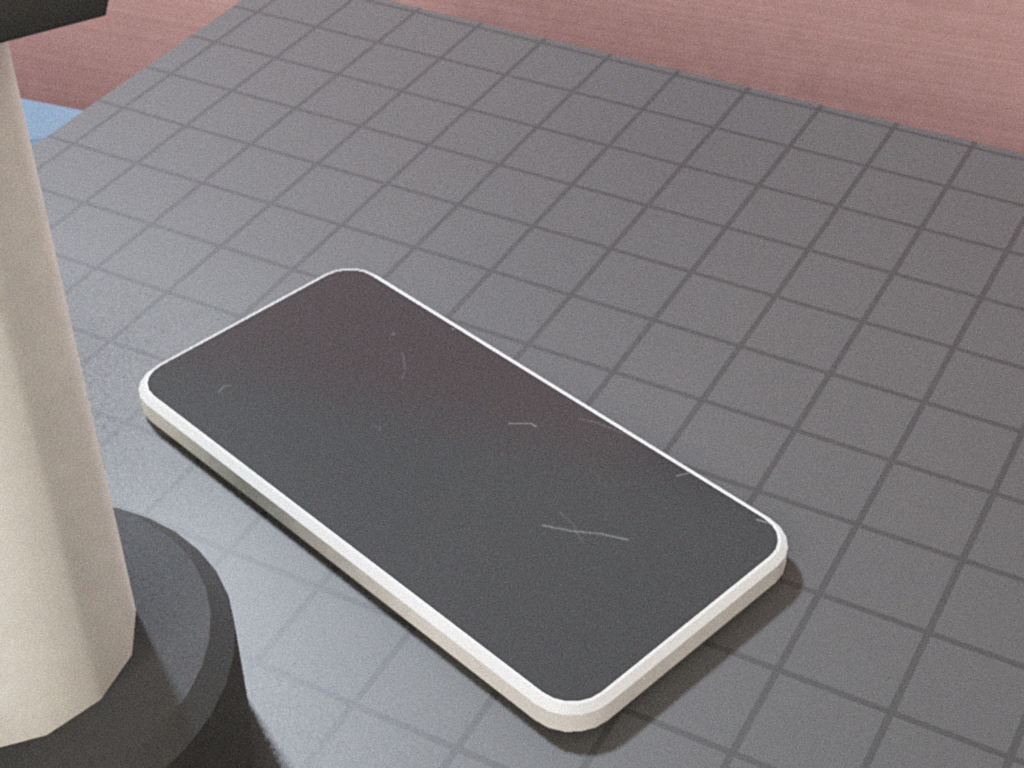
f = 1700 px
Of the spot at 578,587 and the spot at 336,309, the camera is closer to the spot at 578,587.
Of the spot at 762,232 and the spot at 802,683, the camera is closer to the spot at 802,683.
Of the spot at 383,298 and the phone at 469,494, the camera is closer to the phone at 469,494.
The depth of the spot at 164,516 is 38.4 centimeters.
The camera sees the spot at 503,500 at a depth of 37.4 centimeters.
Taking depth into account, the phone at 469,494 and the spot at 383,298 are 7.7 centimeters apart.
